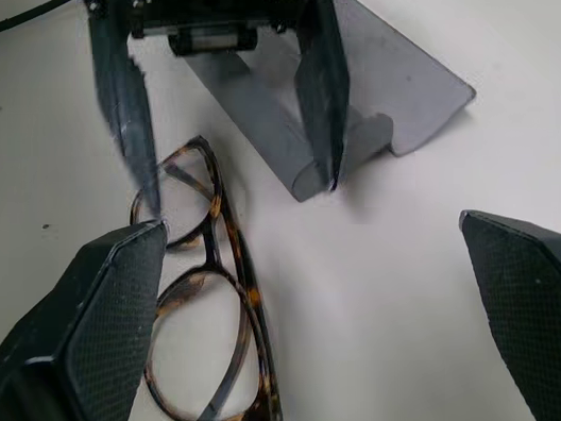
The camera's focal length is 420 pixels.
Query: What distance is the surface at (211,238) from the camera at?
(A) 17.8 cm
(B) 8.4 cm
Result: (A)
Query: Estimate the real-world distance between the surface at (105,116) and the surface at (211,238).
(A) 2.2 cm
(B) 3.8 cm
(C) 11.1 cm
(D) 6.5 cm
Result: (D)
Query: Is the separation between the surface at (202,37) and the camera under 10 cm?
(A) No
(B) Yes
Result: (A)
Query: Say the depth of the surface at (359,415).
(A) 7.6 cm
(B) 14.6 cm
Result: (B)
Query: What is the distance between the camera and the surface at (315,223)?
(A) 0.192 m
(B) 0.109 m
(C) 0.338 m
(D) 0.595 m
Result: (A)
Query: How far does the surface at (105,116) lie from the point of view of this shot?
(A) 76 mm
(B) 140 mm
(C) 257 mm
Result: (B)
